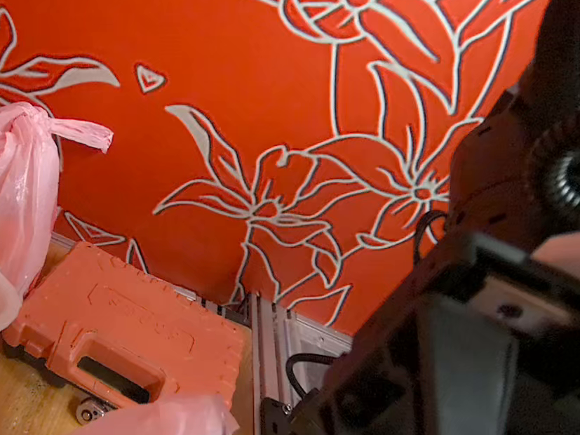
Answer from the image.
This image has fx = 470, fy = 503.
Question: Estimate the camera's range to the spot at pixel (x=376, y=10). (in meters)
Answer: approximately 0.663 m

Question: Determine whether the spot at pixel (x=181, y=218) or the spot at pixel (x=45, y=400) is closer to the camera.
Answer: the spot at pixel (x=45, y=400)

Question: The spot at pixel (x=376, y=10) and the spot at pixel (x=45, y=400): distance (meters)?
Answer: approximately 0.601 m

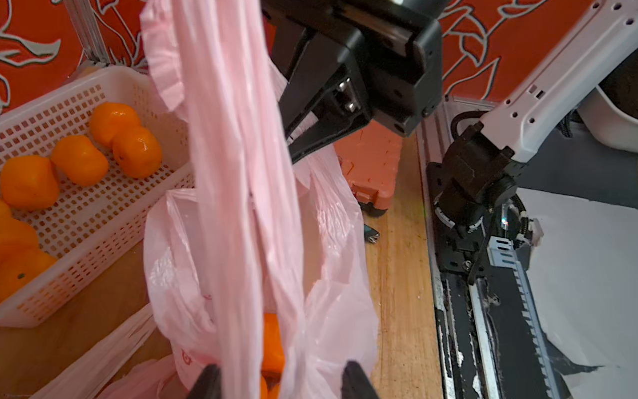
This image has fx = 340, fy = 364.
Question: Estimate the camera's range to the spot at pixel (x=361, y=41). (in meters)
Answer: approximately 0.175 m

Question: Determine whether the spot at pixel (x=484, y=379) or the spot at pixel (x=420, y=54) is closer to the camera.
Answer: the spot at pixel (x=420, y=54)

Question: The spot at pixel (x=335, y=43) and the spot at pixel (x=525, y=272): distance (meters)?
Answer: approximately 0.472 m

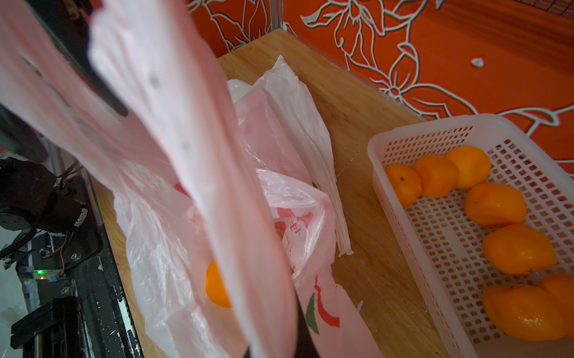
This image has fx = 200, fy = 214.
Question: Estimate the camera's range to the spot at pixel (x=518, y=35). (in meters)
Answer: approximately 0.343 m

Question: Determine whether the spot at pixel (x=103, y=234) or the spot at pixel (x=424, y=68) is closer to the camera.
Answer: the spot at pixel (x=103, y=234)

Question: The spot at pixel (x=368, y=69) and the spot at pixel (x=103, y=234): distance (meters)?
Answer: approximately 0.752 m

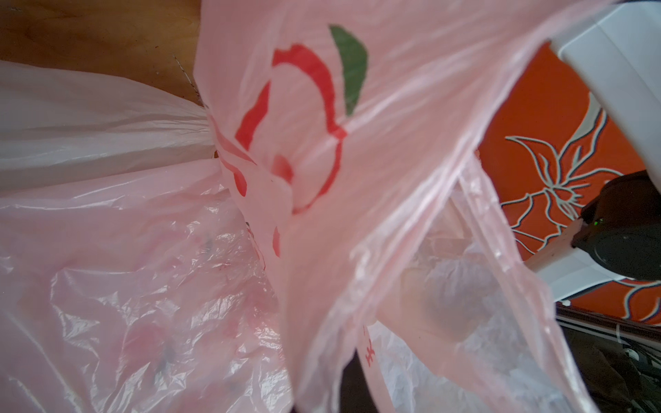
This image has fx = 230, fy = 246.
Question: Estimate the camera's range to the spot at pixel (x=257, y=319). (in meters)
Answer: approximately 0.290 m

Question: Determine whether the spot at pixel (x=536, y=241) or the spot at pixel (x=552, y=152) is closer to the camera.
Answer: the spot at pixel (x=552, y=152)

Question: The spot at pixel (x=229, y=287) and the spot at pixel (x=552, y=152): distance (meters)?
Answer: approximately 0.741 m

